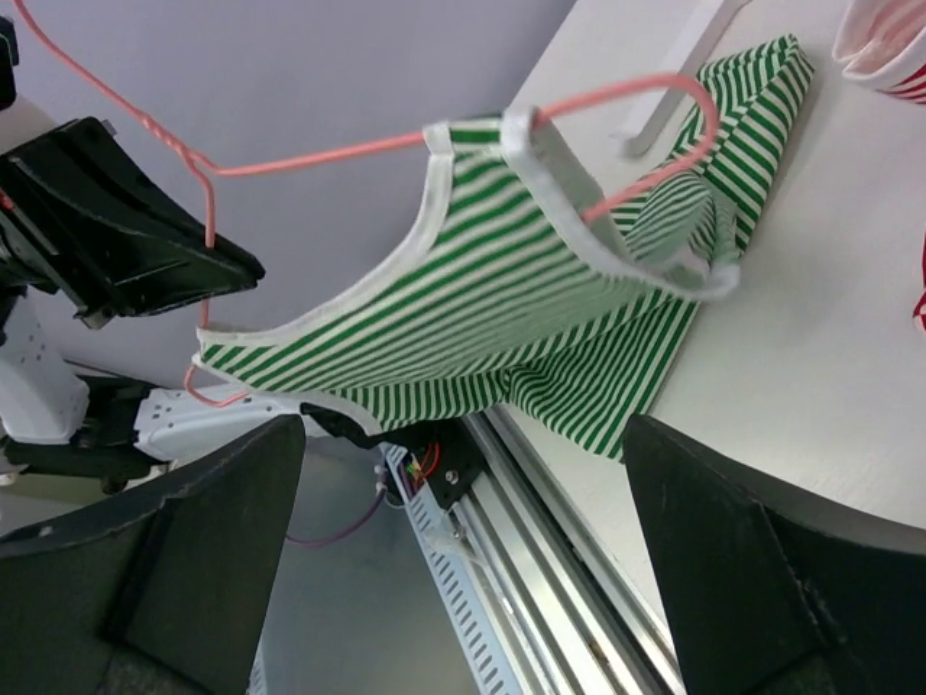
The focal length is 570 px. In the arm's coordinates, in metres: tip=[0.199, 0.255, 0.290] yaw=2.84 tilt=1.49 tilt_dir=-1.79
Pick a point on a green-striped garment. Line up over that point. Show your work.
Green-striped garment: pixel (497, 225)
Going straight down, the gripper lands at: (839, 575)
Error right in the image ≈ -0.028 m
Error up in the image ≈ 0.130 m
Image right, in the arm's axes = (cos(yaw), sin(yaw)) = (cos(2.84), sin(2.84)) = (-0.955, 0.297)
Image up, in the arm's axes = (-sin(yaw), cos(yaw)) = (-0.297, -0.955)
Move = error right · image right + error up · image up = -0.028 · (-0.955, 0.297) + 0.130 · (-0.297, -0.955) = (-0.012, -0.132) m
New position = tip + move = (0.199, 0.255) + (-0.012, -0.132) = (0.187, 0.123) m
Distance to move = √((-0.012)² + (-0.132)²) = 0.133 m
Lined up already (within 0.02 m)? 0.133 ≥ 0.02, so no
